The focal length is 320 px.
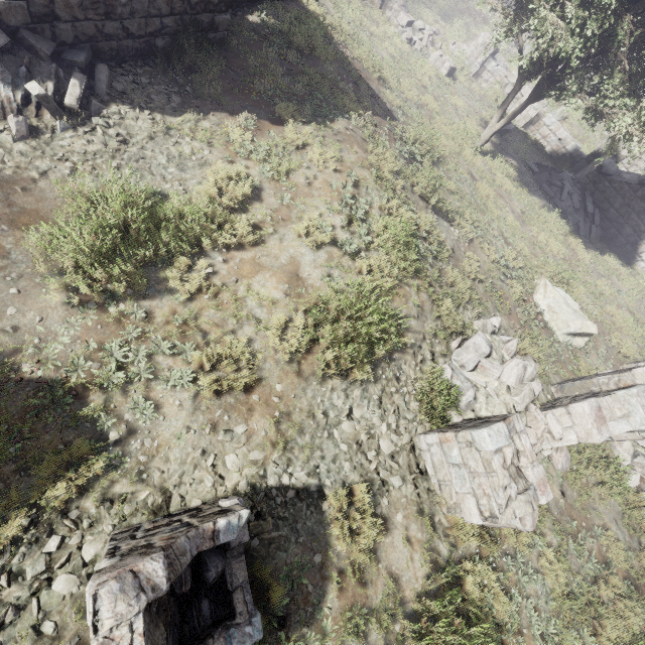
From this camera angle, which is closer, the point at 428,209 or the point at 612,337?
the point at 428,209

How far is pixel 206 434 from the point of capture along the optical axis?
4566mm

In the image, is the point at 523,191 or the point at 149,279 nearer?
the point at 149,279

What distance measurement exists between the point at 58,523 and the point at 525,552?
7.05 metres

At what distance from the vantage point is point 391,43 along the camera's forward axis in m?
16.8

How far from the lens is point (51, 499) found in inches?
144

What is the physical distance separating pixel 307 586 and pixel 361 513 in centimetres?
116

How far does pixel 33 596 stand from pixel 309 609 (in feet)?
9.69

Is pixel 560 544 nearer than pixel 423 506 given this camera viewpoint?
No

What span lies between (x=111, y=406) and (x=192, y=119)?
21.9 feet

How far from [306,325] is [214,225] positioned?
2.64 metres

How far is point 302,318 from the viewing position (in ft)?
18.1

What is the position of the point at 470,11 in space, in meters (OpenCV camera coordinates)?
(12.59, -26.51, 27.50)

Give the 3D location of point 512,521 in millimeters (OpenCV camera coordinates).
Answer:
(2800, 2934, 4754)

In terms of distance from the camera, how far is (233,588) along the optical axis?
3471mm

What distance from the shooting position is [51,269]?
484cm

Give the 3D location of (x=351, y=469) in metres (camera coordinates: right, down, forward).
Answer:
(0.45, 2.31, 5.08)

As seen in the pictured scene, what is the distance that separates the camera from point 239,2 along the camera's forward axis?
996 centimetres

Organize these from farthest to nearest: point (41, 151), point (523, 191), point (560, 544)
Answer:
point (523, 191)
point (560, 544)
point (41, 151)

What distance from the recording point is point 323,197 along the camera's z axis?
23.9 feet

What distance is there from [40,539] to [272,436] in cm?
272

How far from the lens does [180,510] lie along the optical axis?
3994 millimetres

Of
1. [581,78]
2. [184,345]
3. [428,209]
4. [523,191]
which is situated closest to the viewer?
[184,345]
